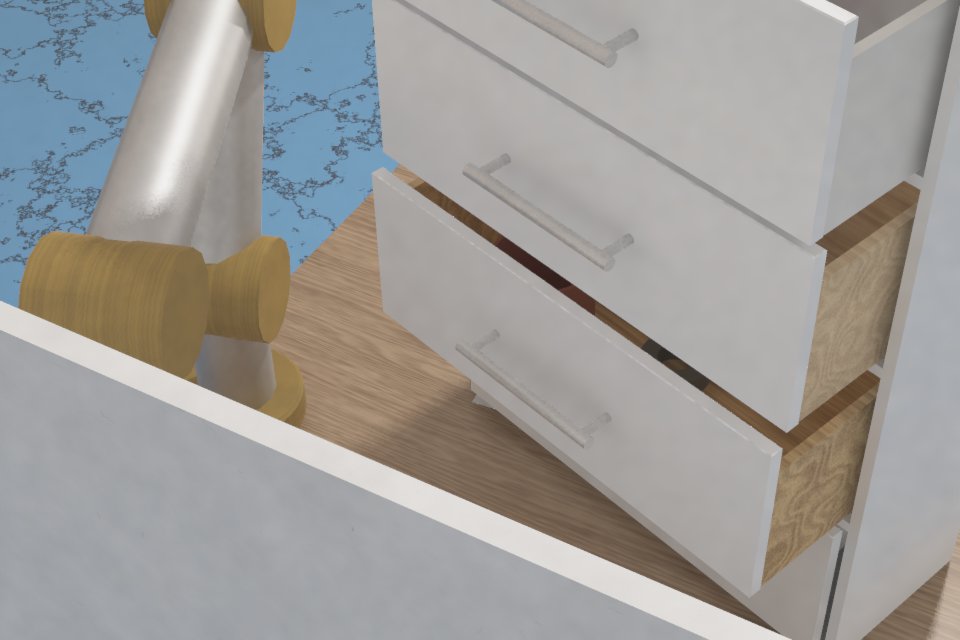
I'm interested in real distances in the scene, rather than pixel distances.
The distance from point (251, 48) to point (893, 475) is 64cm.
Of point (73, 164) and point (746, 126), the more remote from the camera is point (73, 164).
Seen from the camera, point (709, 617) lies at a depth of 82cm.
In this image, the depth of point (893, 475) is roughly 123cm.
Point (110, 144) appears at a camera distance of 331cm.
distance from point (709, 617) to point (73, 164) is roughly 266cm
